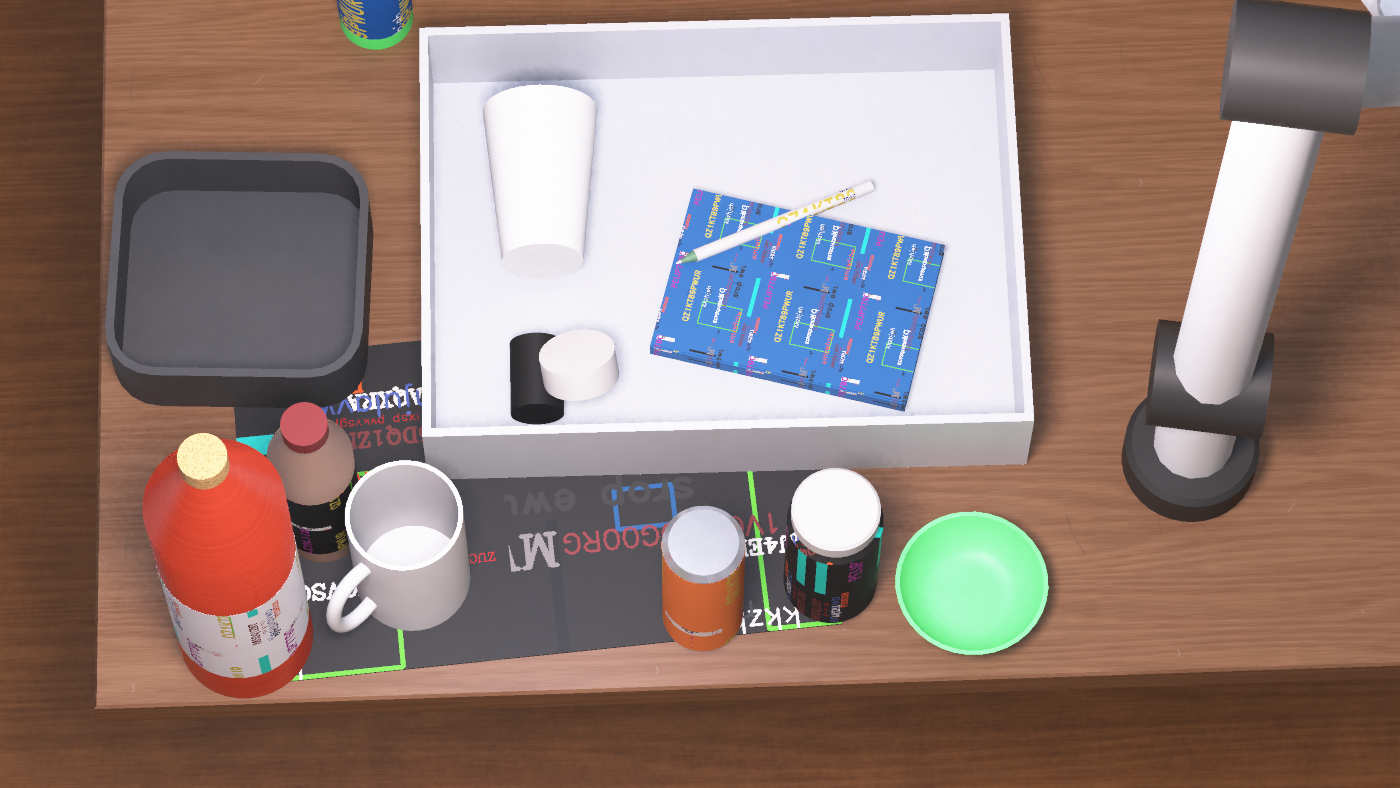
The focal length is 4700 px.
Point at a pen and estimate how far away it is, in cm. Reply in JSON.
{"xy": [778, 222], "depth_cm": 319.0}
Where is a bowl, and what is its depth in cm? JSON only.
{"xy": [971, 583], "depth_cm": 310.7}
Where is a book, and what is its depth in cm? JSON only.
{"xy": [800, 302], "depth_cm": 317.1}
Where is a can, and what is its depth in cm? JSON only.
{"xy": [703, 578], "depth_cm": 296.9}
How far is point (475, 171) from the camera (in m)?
3.223
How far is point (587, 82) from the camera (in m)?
3.250
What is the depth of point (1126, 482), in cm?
313.9
